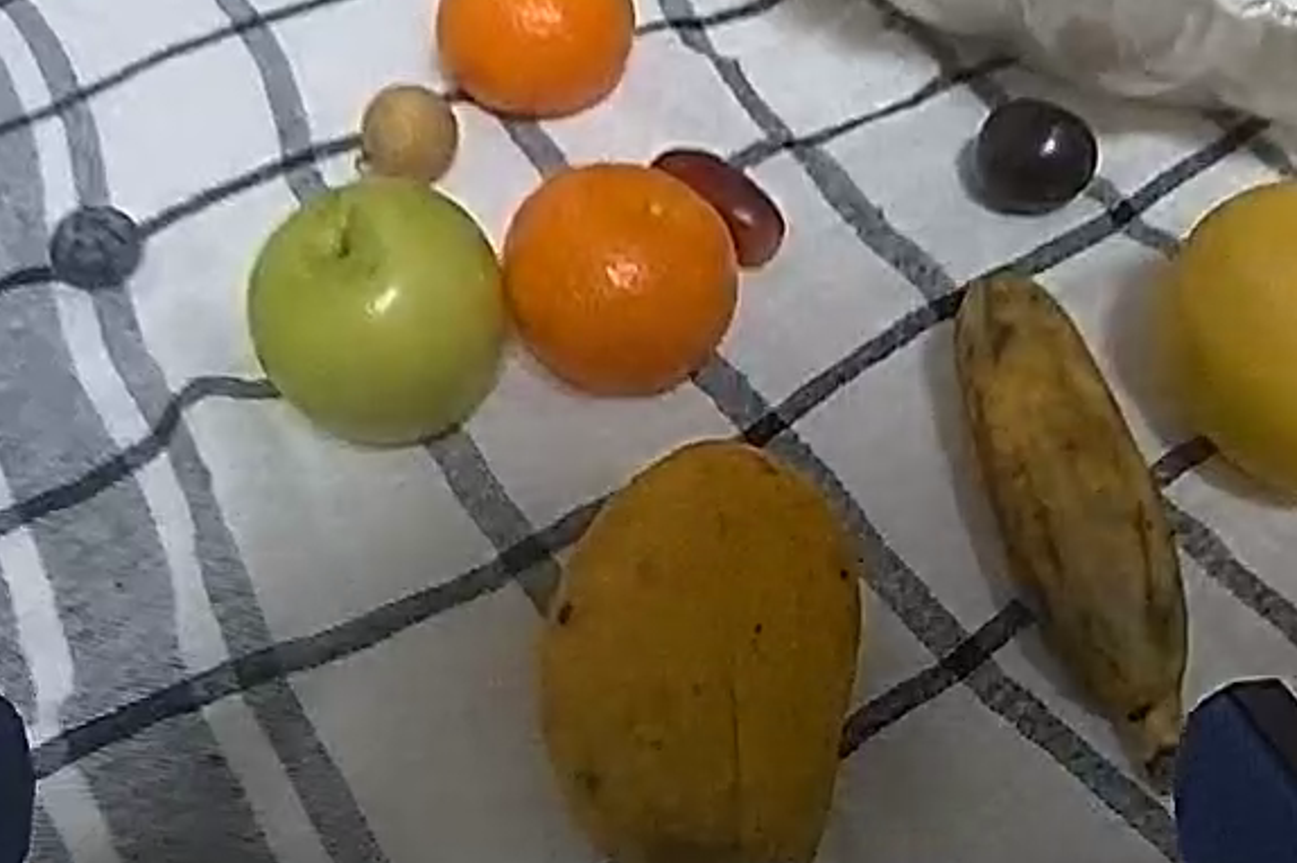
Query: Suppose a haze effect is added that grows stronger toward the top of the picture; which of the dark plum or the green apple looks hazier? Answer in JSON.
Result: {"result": "the dark plum"}
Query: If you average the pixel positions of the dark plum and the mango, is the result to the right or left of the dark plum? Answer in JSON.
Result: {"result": "left"}
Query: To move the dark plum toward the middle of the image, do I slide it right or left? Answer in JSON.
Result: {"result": "left"}
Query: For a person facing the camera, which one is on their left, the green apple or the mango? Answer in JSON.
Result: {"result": "the mango"}
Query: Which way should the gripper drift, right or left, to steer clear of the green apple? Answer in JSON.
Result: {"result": "right"}
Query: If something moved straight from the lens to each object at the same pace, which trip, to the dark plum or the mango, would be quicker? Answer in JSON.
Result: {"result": "the mango"}
